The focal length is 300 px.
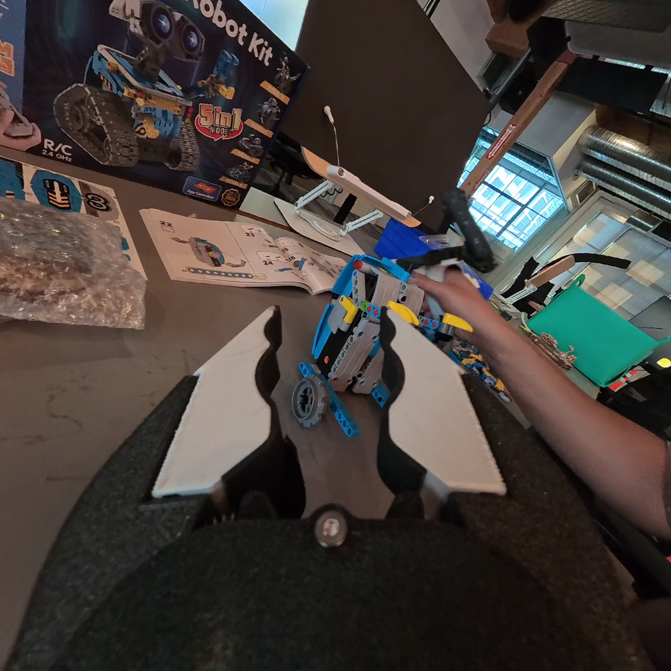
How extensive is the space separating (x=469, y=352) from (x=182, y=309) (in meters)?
0.531

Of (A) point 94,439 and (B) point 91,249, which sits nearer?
(A) point 94,439

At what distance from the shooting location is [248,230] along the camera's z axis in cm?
41.5

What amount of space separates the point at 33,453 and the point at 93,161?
1.141 ft

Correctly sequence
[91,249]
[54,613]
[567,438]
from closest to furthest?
[54,613]
[91,249]
[567,438]

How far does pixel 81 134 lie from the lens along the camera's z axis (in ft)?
1.025

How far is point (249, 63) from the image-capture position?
34.7 centimetres

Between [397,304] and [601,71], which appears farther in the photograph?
[601,71]

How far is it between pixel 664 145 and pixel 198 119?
6671 mm

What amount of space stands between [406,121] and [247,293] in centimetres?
47.7

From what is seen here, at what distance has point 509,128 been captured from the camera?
391.3 cm

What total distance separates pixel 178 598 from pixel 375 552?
3.0 cm

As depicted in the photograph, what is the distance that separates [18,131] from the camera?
0.935 feet

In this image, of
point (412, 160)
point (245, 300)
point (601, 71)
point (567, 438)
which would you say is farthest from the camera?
point (601, 71)

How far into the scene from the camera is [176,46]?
0.986ft

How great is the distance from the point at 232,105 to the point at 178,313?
0.963 feet

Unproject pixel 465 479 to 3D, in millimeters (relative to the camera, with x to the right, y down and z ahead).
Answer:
(28, 31, 63)

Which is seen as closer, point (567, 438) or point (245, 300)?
point (245, 300)

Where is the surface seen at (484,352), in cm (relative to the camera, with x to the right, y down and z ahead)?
(20.9, 2.5, 41.5)

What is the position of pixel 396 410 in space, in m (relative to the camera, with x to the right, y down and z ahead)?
(0.016, 0.020, 0.080)

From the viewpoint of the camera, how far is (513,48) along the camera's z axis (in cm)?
391.8

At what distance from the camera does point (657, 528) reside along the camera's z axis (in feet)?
1.093

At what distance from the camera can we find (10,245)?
15.7 cm
